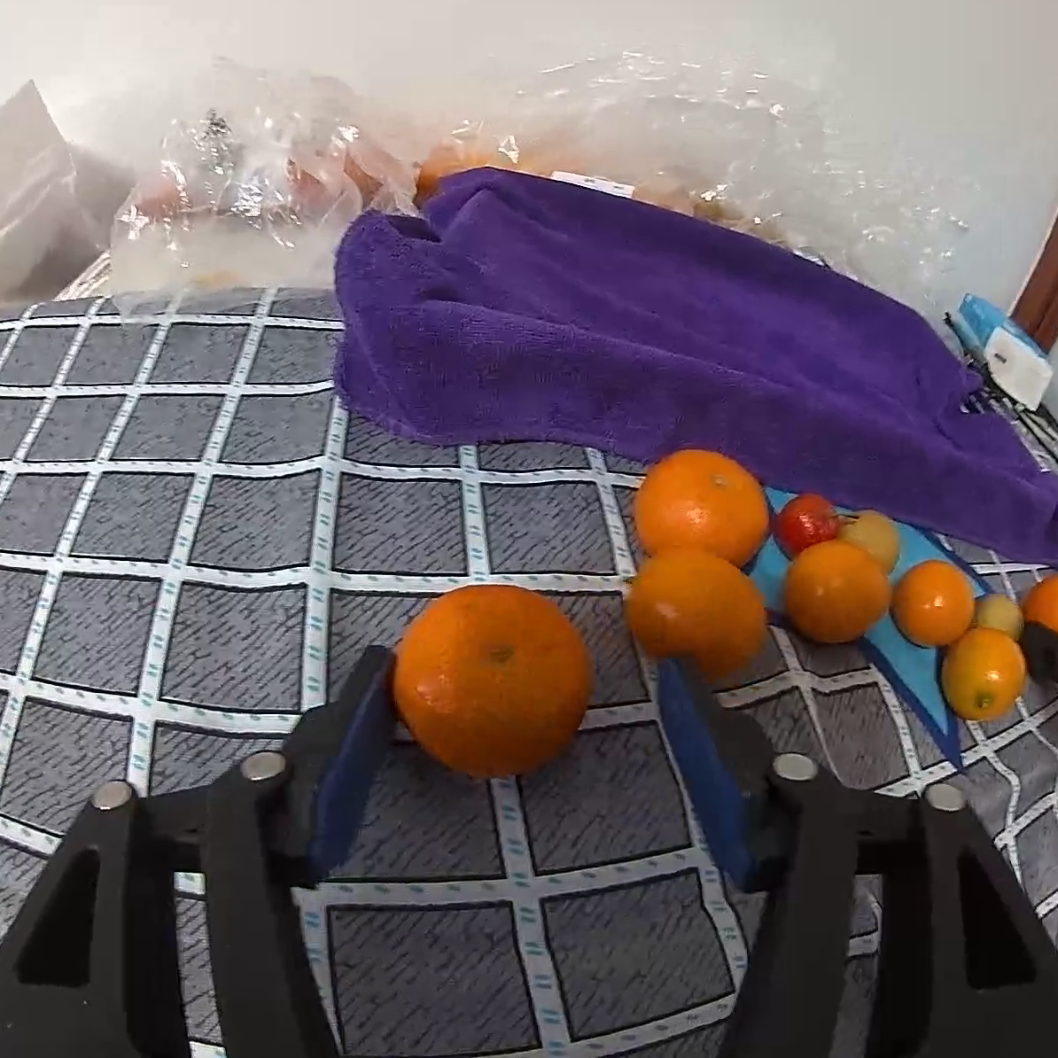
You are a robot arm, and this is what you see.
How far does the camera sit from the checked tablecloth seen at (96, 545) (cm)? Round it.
12 centimetres.
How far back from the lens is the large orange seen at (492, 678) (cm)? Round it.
9 centimetres.
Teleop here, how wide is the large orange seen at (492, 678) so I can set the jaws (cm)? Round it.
4 centimetres.
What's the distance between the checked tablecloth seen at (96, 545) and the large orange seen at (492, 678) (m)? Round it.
0.12 metres.
